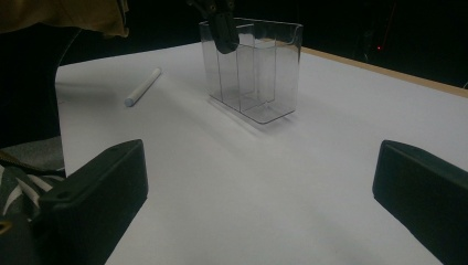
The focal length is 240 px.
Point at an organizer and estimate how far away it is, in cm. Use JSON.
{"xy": [259, 71], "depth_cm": 24.8}
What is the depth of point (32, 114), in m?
1.031
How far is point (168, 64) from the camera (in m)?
0.520
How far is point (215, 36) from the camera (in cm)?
27.5
